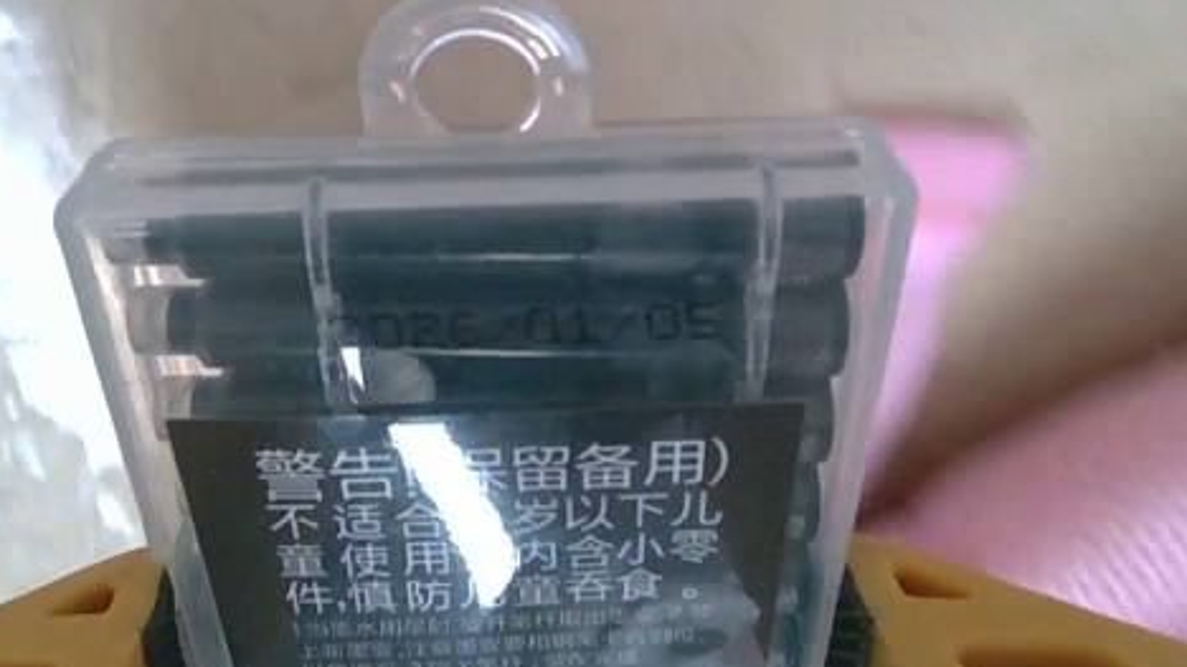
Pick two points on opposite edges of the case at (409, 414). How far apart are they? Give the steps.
Physical size: about 5.3 cm
Edge pixels: (115, 414), (868, 414)
Size in the image = 868 - 115 = 753 px
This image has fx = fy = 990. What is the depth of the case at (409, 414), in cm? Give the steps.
Distance = focal length * physical size / size in the image = 990 * 5.3 / 753 = 7.0 cm
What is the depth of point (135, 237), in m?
0.063
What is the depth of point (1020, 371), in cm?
15.3
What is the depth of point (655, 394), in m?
0.068
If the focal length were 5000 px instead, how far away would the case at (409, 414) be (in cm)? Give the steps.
Distance = focal length * physical size / size in the image = 5000 * 5.3 / 753 = 35.2 cm
